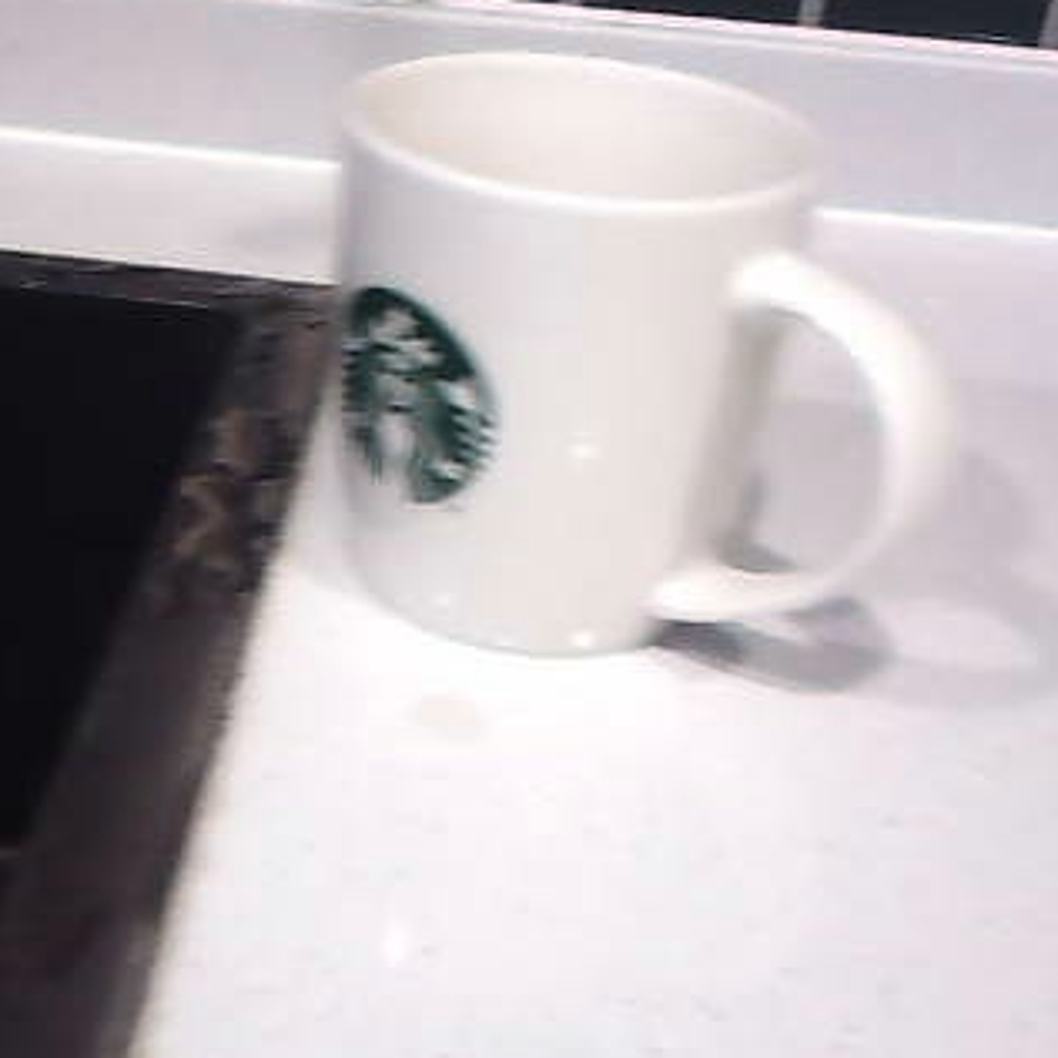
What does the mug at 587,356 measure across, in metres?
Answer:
approx. 0.101 metres
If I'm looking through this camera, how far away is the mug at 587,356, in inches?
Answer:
approx. 9.9 inches
